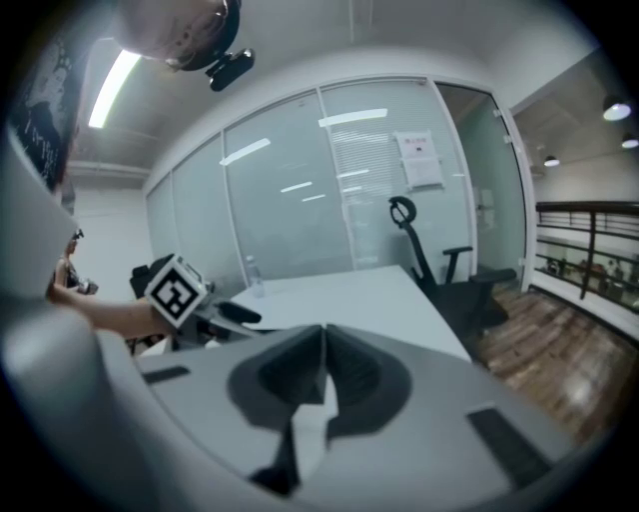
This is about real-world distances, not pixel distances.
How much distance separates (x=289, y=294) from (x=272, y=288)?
0.656 ft

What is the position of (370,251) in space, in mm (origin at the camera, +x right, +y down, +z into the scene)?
(375, -7, 1168)

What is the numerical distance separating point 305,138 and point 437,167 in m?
1.126

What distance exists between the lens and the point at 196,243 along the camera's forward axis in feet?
5.003

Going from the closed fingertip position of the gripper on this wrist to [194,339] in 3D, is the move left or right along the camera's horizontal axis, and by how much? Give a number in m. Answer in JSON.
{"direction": "left", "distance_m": 0.175}

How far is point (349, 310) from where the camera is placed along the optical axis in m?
0.507

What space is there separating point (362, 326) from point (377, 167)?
44.36 inches

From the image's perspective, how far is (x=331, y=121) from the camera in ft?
3.373

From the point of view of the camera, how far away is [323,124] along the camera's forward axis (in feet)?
3.429

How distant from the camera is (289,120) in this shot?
1087 mm

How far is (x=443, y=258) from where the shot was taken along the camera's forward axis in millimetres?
1063

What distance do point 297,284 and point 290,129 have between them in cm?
131.6

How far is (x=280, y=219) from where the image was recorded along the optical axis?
4.141 ft

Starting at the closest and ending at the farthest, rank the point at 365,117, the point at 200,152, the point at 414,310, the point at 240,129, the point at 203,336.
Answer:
the point at 203,336, the point at 414,310, the point at 365,117, the point at 240,129, the point at 200,152

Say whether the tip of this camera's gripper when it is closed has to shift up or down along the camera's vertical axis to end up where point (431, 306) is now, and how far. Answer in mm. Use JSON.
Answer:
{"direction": "down", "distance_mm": 118}

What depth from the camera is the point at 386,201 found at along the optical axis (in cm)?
108.0

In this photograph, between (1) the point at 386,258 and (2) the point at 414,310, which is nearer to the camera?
(2) the point at 414,310

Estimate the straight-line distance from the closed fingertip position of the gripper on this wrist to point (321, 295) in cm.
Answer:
59.1

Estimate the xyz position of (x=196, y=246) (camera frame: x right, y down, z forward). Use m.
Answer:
(-1.586, -0.073, 1.532)

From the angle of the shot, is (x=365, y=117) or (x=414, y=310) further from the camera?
(x=365, y=117)

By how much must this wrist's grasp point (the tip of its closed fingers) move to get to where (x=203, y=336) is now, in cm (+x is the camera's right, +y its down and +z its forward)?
(-16.8, 6.9, 5.9)

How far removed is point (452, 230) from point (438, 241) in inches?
6.34

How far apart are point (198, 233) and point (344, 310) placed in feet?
6.289

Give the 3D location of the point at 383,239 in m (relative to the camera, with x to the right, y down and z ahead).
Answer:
(0.473, -0.102, 1.134)

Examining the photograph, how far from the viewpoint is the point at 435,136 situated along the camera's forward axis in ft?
2.918

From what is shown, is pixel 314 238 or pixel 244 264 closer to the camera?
pixel 314 238

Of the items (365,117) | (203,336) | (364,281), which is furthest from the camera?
(365,117)
